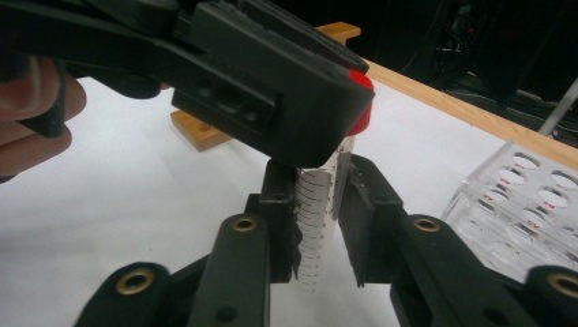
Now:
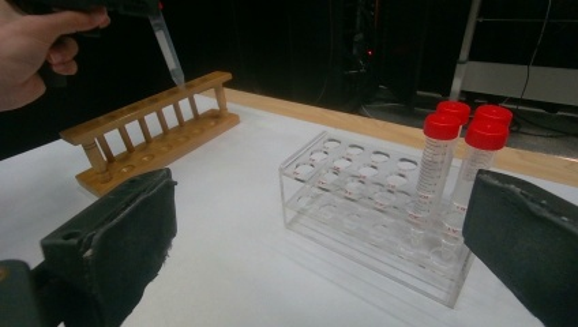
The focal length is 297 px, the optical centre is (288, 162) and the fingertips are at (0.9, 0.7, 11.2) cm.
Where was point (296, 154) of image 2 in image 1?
[483, 168]
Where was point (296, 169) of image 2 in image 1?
[487, 192]
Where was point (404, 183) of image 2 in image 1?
out of view
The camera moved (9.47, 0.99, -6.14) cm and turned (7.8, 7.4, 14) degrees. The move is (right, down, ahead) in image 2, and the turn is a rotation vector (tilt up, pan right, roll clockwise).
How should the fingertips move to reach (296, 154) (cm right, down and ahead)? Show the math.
In image 1: (483, 168)
Lens distortion: small
Without the rotation = (483, 168) rotated by (-7.8, -7.4, -14) degrees = (433, 167)
Disparity in x = 433 - 296 = 137 px
Pixels from centre = 433 - 288 = 145 px
Depth = (focal length * move right - pixels from centre * move ahead) / disparity = (297 * 9.47 - 145 * (-6.14)) / 137 = (2812.59 - (-890.3)) / 137 = 3702.89 / 137 = 27.0 cm
Right of the camera = (x - centre x) * depth / focal length = (296 - 288) * 27.0 / 297 = 0.7 cm
Down from the camera = (y - centre y) * depth / focal length = (154 - 162) * 27.0 / 297 = -0.7 cm
From the fingertips = (right, down, depth) - fingertips = (0.7, -0.7, 27.0) - (0.9, 0.7, 11.2) = (-0.2, -1.4, 15.8) cm
Between the fingers? no
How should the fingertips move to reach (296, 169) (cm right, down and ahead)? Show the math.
In image 1: (487, 192)
Lens distortion: small
Without the rotation = (487, 192) rotated by (-7.8, -7.4, -14) degrees = (444, 187)
Disparity in x = 444 - 296 = 148 px
Pixels from centre = 444 - 288 = 156 px
Depth = (focal length * move right - pixels from centre * move ahead) / disparity = (297 * 9.47 - 156 * (-6.14)) / 148 = (2812.59 - (-957.84)) / 148 = 3770.43 / 148 = 25.5 cm
Right of the camera = (x - centre x) * depth / focal length = (296 - 288) * 25.5 / 297 = 0.7 cm
Down from the camera = (y - centre y) * depth / focal length = (169 - 162) * 25.5 / 297 = 0.6 cm
From the fingertips = (right, down, depth) - fingertips = (0.7, 0.6, 25.5) - (0.9, 0.7, 11.2) = (-0.2, -0.1, 14.3) cm
Between the fingers? no
